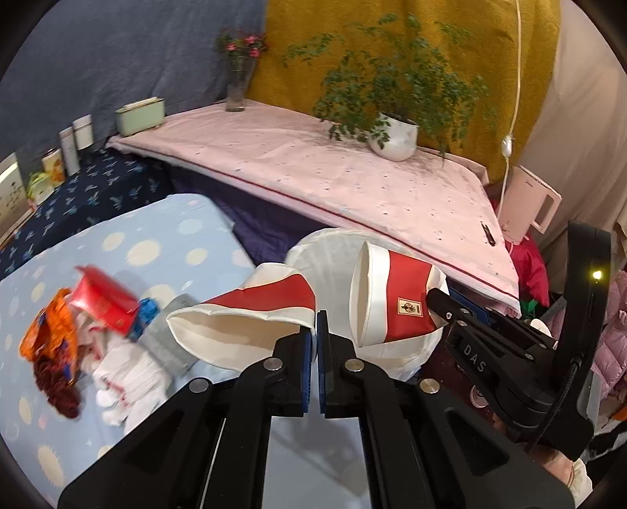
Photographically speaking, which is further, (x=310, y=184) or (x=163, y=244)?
(x=310, y=184)

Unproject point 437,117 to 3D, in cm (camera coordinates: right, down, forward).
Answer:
(33.7, -37.4, 51.8)

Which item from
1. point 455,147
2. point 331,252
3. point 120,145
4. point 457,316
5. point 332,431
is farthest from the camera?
point 455,147

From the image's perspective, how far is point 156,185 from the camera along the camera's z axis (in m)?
0.694

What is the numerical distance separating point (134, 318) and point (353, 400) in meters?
0.278

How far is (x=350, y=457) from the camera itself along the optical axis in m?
0.181

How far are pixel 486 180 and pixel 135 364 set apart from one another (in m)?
1.105

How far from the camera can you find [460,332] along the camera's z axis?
0.118m

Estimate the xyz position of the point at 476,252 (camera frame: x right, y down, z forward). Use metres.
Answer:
(0.336, -0.004, 0.419)

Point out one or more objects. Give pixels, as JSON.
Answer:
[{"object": "flattened cup", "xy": [243, 313]}]

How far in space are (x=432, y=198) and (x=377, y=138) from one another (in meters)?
0.261

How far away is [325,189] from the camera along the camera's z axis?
475 mm

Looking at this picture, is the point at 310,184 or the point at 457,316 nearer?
the point at 457,316

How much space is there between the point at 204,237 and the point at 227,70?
1055 millimetres

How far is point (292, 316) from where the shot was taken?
114mm

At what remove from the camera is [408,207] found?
49.3 cm

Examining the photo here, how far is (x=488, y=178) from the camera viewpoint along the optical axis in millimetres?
748

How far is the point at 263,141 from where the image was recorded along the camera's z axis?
2.163 feet
